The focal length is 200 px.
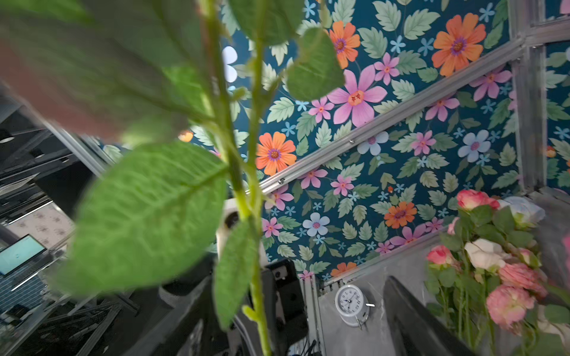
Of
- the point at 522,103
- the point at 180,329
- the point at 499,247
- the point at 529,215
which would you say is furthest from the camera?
the point at 522,103

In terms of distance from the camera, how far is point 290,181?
1.771 ft

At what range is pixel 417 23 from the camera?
17.25 inches

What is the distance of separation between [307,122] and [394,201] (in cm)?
36.4

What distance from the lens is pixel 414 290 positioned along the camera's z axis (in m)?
0.524

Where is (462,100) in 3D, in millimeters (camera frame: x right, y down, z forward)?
(431, -174, 509)

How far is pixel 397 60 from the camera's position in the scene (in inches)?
18.29

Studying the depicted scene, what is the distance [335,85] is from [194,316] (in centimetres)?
11.8

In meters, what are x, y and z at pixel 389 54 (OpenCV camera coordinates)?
(0.219, -0.256, 0.459)

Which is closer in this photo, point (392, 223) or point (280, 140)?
point (280, 140)

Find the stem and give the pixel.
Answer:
(259, 302)

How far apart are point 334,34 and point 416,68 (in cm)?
21.1

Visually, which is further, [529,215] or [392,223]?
[392,223]

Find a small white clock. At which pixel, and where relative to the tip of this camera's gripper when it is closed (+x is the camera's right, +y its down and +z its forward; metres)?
(351,303), offset (0.154, 0.277, 0.444)

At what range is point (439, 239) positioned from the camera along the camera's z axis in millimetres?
617

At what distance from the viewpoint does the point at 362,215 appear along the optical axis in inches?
24.98

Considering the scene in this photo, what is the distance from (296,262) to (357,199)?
30.0 centimetres

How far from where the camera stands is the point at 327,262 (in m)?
0.706

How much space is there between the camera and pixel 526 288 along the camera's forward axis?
368mm
